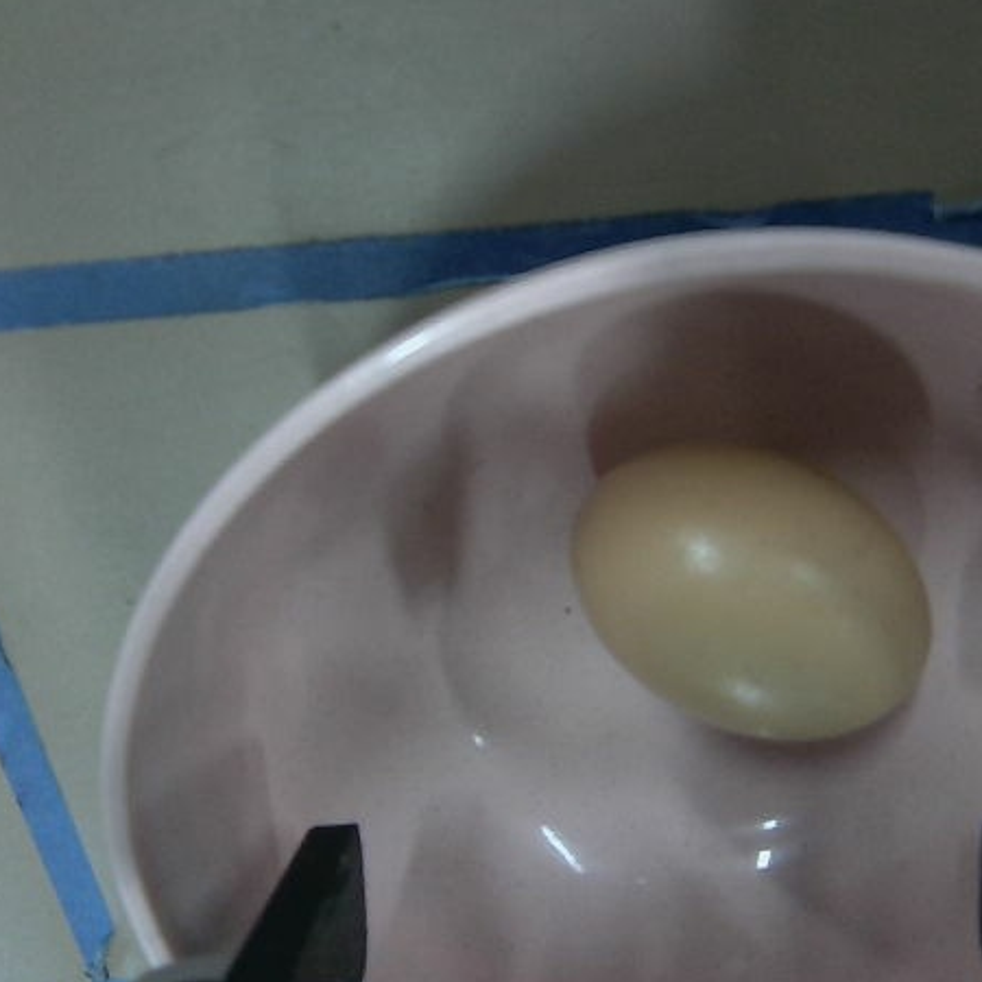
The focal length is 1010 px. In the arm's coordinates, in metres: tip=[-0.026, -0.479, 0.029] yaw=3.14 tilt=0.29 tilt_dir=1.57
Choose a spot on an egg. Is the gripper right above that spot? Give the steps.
Egg: at (743, 583)
Spot straight below the gripper: (653, 729)
Offset right in the image ≈ 0.011 m
Offset up in the image ≈ 0.046 m
Image right, in the arm's axes = (cos(yaw), sin(yaw)) = (cos(3.14), sin(3.14)) = (-1.000, 0.002)
Image up, in the arm's axes = (-sin(yaw), cos(yaw)) = (-0.002, -1.000)
Move = offset right * image right + offset up * image up = 0.011 * (-1.000, 0.002) + 0.046 * (-0.002, -1.000) = (-0.011, -0.046) m
Goal = tip + move = (-0.026, -0.479) + (-0.011, -0.046) = (-0.037, -0.525) m
Distance to move = sqrt((-0.011)^2 + (-0.046)^2) = 0.047 m
Lined up (within 0.02 m)? 0.047 >= 0.02, so no
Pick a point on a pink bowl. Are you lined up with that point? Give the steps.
Pink bowl: at (358, 644)
Spot straight below the gripper: (653, 729)
Offset right in the image ≈ -0.048 m
Offset up in the image ≈ 0.029 m
Image right, in the arm's axes = (cos(yaw), sin(yaw)) = (cos(3.14), sin(3.14)) = (-1.000, 0.002)
Image up, in the arm's axes = (-sin(yaw), cos(yaw)) = (-0.002, -1.000)
Move = offset right * image right + offset up * image up = -0.048 * (-1.000, 0.002) + 0.029 * (-0.002, -1.000) = (0.048, -0.029) m
Goal = tip + move = (-0.026, -0.479) + (0.048, -0.029) = (0.022, -0.508) m
Distance to move = sqrt(0.048^2 + (-0.029)^2) = 0.056 m
Lined up (within 0.02 m)? 0.056 >= 0.02, so no
